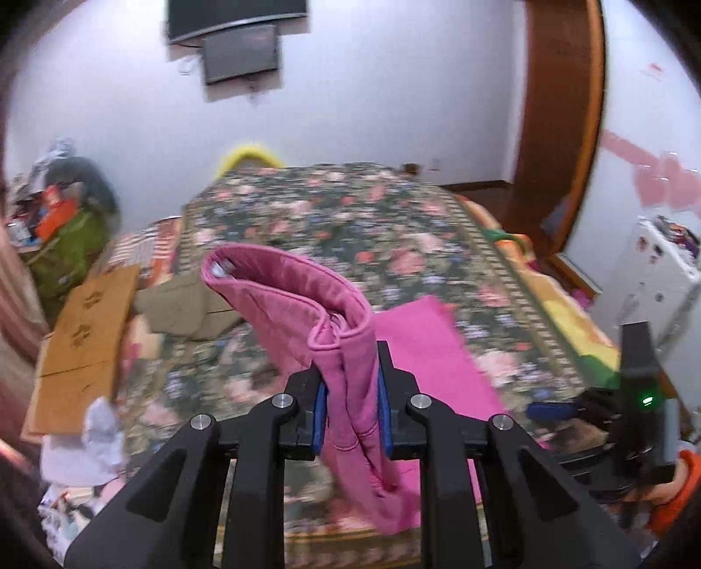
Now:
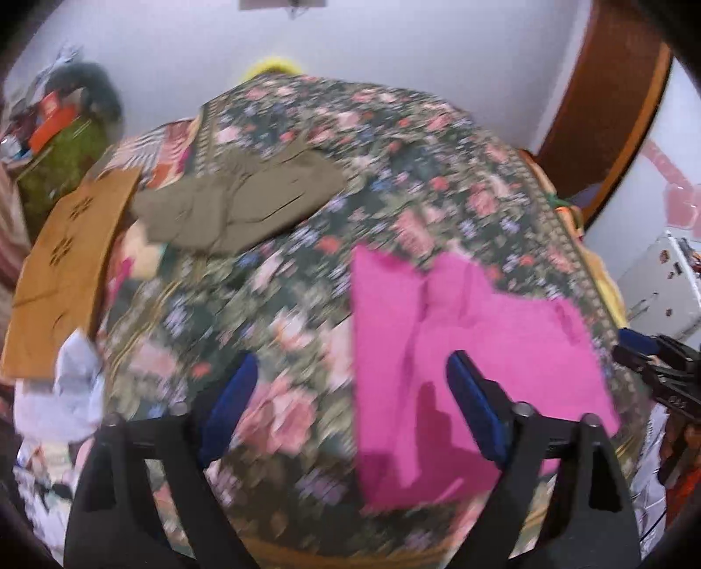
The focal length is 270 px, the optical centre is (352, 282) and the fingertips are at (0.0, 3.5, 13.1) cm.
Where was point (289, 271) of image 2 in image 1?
[243, 348]
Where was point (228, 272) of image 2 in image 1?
[210, 351]
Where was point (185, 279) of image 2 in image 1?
[180, 358]
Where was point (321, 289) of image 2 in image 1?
[261, 361]
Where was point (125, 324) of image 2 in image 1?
[137, 391]
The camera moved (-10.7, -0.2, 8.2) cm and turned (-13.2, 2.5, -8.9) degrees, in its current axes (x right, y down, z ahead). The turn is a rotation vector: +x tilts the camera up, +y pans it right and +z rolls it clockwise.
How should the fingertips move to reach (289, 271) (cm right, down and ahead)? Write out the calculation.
Same point in image 1: (243, 348)
Lens distortion: too large to triangulate
Depth by eye: about 24.3 cm
Right of the camera = (x - centre x) * depth / focal length = (289 - 352) * 24.3 / 270 = -5.7 cm
Down from the camera = (y - centre y) * depth / focal length = (271 - 282) * 24.3 / 270 = -1.0 cm
From the fingertips = (right, down, depth) - fingertips = (-5.7, -1.0, 24.3) - (0.0, 3.5, 13.1) = (-5.7, -4.5, 11.2) cm
Between the fingers? no
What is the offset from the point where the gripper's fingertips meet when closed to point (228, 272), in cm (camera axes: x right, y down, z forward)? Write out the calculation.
Same point in image 1: (210, 351)
Lens distortion: too large to triangulate
Depth by eye: about 32.1 cm
Right of the camera: about -16.0 cm
Down from the camera: about -1.3 cm
From the fingertips = (right, down, depth) - fingertips = (-16.0, -1.3, 32.1) - (0.0, 3.5, 13.1) = (-16.0, -4.8, 19.0) cm
Between the fingers? no
